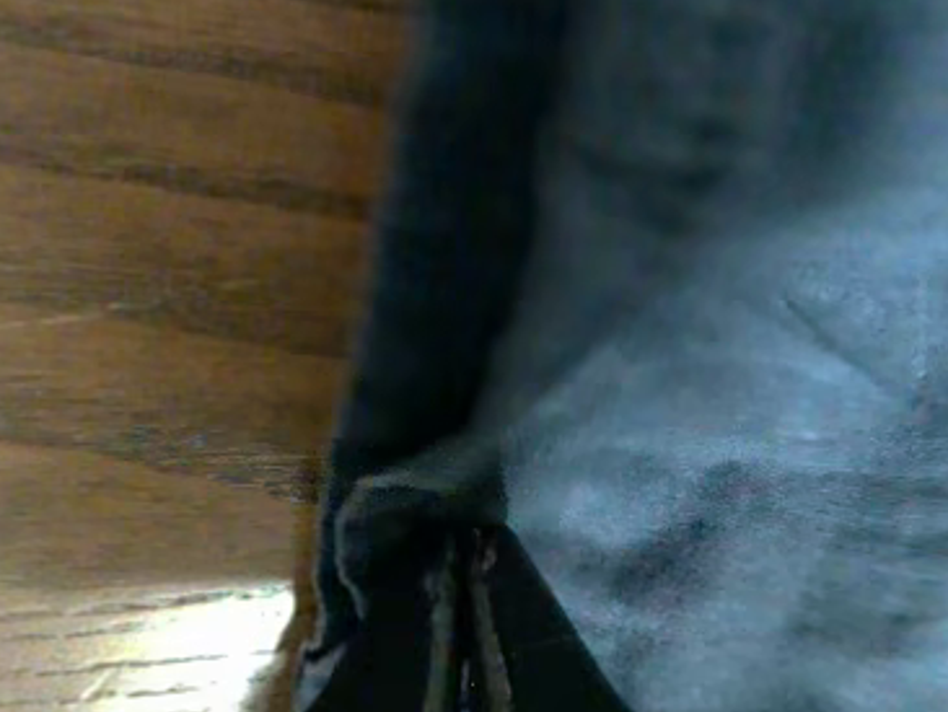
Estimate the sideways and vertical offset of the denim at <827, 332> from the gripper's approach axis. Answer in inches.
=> 1.8 in right / 0.8 in up
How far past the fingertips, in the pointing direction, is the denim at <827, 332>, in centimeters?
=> 1.6 cm
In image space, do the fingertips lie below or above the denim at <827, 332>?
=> below
